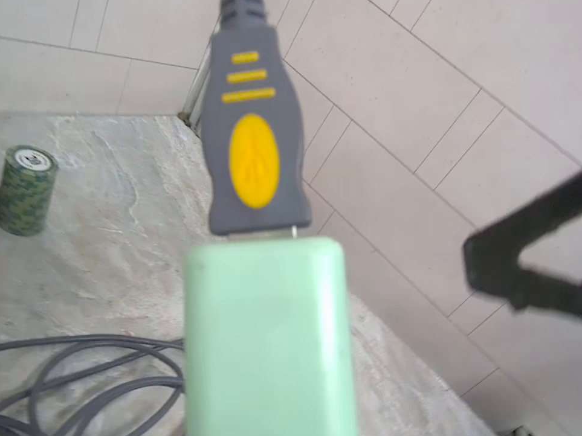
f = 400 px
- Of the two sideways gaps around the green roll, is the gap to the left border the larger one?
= no
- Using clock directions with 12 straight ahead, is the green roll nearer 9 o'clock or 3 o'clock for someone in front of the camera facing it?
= 3 o'clock
